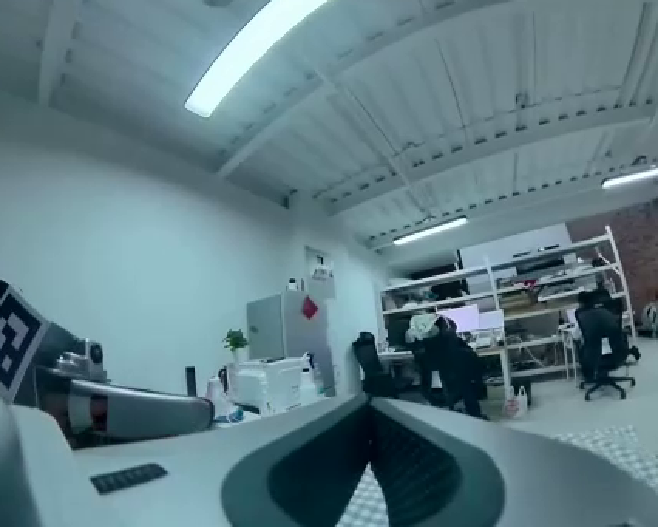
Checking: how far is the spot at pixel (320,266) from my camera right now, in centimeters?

Around 274.8 cm.

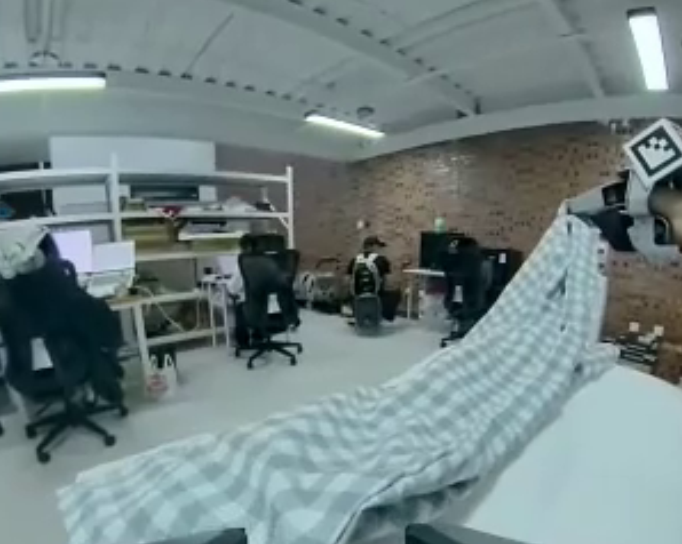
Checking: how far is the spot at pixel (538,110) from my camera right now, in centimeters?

Around 357.1 cm.

